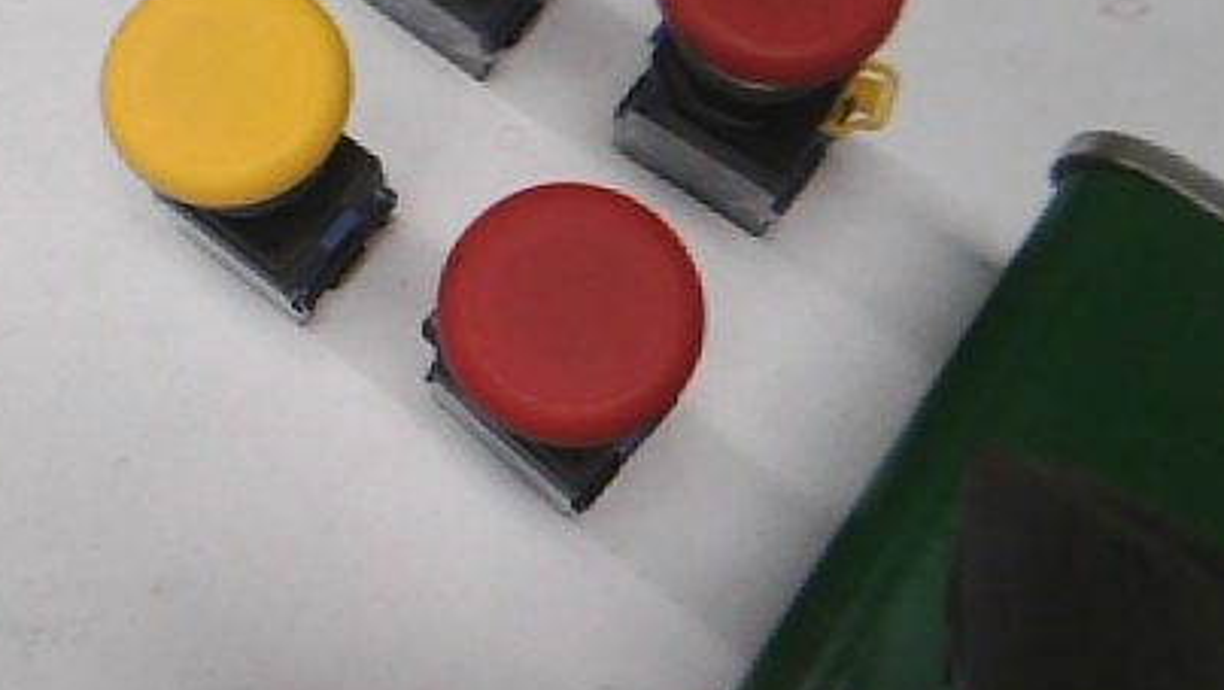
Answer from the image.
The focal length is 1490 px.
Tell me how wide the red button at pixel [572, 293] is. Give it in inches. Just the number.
1.5

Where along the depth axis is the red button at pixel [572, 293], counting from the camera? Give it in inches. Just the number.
8.3

